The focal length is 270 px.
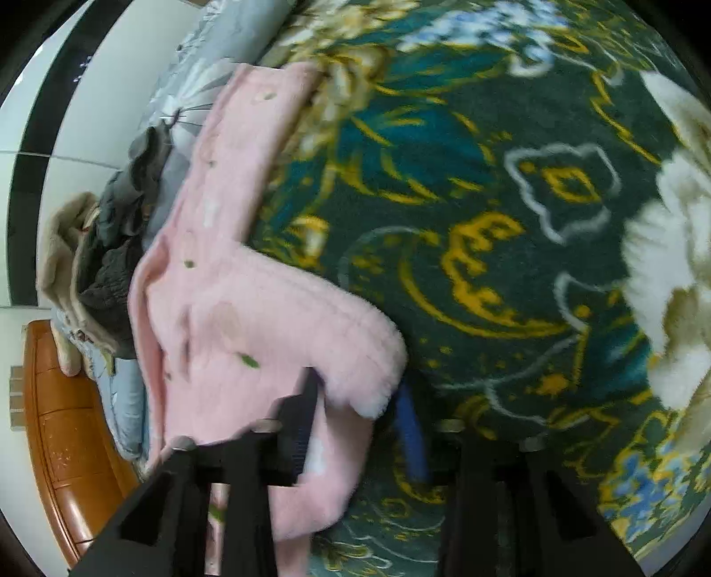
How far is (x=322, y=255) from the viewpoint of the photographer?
0.150 meters

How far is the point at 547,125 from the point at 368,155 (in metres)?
0.098

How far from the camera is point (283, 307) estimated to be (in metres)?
0.132

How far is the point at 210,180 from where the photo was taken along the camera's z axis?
21.9 cm

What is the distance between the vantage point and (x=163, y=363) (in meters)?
0.290

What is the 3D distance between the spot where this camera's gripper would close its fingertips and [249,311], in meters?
0.071

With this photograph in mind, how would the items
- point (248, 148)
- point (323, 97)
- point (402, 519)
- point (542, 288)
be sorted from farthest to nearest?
point (248, 148) > point (323, 97) > point (402, 519) > point (542, 288)

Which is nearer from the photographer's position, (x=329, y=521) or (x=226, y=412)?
(x=329, y=521)

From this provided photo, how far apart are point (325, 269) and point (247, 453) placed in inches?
4.13

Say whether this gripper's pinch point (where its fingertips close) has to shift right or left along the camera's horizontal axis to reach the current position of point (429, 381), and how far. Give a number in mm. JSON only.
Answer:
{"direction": "right", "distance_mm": 32}

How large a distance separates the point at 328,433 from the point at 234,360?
8.1cm

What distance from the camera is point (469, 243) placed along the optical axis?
0.348 ft

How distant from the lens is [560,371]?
0.277 ft

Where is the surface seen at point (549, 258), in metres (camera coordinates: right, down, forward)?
(0.078, -0.019, 0.088)

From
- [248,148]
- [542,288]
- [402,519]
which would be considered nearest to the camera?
[542,288]

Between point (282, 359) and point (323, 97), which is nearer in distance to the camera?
point (282, 359)

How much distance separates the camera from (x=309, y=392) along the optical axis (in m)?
0.103

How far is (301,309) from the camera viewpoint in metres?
0.126

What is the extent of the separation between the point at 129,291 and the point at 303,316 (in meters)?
0.275

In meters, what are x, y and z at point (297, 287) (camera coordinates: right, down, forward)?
(-0.028, -0.009, 0.132)

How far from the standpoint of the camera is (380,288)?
0.129 m

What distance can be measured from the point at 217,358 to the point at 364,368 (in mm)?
122

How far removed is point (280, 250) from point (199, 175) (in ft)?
0.565

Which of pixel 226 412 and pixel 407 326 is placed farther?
pixel 226 412

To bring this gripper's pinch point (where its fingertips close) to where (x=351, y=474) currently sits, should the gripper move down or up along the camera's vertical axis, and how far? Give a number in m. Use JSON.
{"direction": "down", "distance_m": 0.055}

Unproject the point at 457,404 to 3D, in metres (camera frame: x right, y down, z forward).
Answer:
(0.044, 0.043, 0.107)

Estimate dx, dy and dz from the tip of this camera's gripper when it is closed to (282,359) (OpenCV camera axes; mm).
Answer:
(-39, -8, 8)
